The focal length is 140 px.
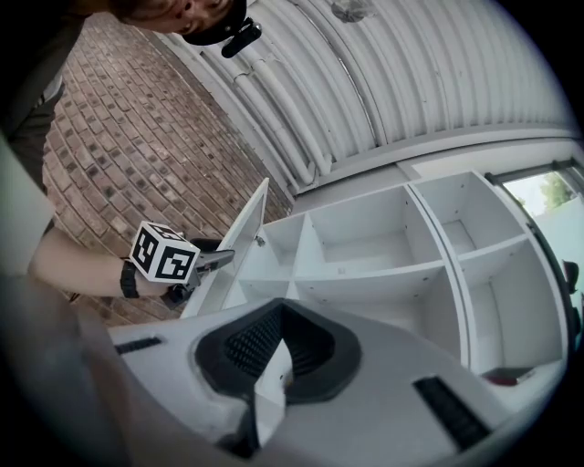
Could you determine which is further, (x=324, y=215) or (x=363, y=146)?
(x=363, y=146)

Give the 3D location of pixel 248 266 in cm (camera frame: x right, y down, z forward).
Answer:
(-18.4, 15.9, 60.9)

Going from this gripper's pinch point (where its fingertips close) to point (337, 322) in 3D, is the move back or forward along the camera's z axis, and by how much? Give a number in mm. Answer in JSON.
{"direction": "back", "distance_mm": 38}

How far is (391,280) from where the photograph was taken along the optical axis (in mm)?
274

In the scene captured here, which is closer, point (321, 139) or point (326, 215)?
point (326, 215)

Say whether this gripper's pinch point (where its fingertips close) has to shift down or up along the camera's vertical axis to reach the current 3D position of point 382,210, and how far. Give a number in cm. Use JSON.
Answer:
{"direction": "up", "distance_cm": 14.1}

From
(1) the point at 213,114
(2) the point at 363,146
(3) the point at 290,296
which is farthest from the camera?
(2) the point at 363,146

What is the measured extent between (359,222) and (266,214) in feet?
2.144

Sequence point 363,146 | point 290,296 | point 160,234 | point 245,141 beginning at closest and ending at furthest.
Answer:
point 160,234 < point 290,296 < point 245,141 < point 363,146

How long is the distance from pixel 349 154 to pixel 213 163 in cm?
122.0

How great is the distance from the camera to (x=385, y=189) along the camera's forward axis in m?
0.426

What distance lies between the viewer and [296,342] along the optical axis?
8.4cm

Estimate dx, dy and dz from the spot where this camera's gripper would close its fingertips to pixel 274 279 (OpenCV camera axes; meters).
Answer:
(-0.040, 0.100, 0.324)

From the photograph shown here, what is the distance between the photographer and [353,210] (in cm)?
52.3

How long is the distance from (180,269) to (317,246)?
0.523 m

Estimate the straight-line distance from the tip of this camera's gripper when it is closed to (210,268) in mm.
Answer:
201

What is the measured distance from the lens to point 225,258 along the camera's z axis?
0.274m

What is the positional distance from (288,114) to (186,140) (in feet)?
2.122

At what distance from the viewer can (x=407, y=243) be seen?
1.557ft

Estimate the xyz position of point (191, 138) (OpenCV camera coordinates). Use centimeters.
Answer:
(-53.1, -51.3, 56.9)

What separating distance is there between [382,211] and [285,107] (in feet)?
2.827

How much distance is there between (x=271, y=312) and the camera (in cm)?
8.8

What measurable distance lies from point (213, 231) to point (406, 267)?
0.745m

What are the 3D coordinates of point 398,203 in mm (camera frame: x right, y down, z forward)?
(421, -109, 443)

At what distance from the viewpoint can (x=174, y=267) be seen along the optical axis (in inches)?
6.38

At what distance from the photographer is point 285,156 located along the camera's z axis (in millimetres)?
1235
